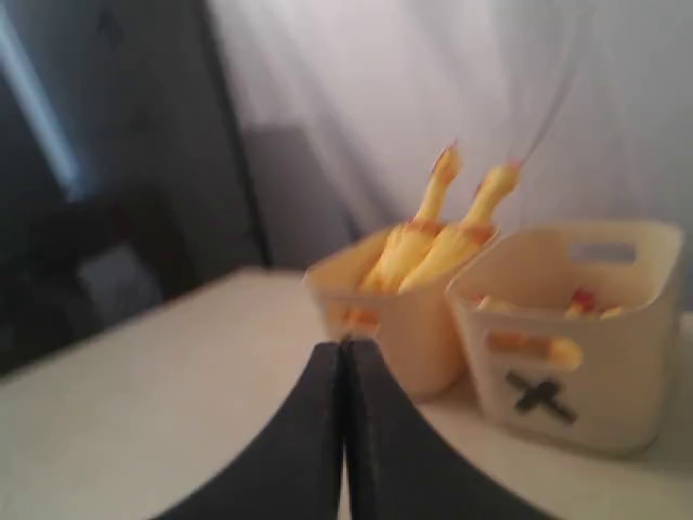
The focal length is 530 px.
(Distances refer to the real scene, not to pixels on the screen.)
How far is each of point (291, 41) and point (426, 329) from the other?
77.7cm

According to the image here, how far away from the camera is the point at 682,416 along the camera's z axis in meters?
0.481

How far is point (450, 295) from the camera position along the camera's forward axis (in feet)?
1.640

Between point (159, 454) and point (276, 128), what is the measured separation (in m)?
0.844

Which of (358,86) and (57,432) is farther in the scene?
(358,86)

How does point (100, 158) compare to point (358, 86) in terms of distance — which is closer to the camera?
point (358, 86)

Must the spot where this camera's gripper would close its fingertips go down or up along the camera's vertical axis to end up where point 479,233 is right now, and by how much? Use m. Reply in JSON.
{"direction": "up", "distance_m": 0.037}

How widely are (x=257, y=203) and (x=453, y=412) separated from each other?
2.993 ft

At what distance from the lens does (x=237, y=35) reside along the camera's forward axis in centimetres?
122.2

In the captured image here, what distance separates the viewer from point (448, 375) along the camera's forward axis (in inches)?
22.93

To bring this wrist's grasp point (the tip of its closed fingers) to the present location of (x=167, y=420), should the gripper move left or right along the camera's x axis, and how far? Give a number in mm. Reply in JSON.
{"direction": "left", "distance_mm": 219}

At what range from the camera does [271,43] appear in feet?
3.794

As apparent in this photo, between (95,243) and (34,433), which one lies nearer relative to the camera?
(34,433)

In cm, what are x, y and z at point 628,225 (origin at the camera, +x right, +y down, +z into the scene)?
(31.1, -1.3, 59.0)

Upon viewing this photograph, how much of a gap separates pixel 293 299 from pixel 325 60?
47.9 centimetres

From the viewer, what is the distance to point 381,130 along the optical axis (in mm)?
1038

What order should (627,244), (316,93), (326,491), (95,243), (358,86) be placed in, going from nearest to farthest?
(326,491)
(627,244)
(358,86)
(316,93)
(95,243)

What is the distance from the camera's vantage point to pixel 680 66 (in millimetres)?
665

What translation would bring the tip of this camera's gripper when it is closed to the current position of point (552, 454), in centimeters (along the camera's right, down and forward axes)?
(18.1, 15.7, 34.8)

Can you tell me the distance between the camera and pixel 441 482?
0.215ft

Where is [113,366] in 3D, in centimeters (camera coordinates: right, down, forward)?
(-37.6, 20.9, 87.1)

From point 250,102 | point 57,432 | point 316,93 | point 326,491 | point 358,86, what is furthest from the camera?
point 250,102

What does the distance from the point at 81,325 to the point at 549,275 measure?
4.990 feet

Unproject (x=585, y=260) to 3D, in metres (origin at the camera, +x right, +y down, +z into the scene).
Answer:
(0.291, 0.028, 0.652)

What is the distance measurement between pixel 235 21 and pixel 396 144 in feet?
1.632

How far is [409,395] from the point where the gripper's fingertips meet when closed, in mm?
489

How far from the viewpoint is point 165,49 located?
4.561 feet
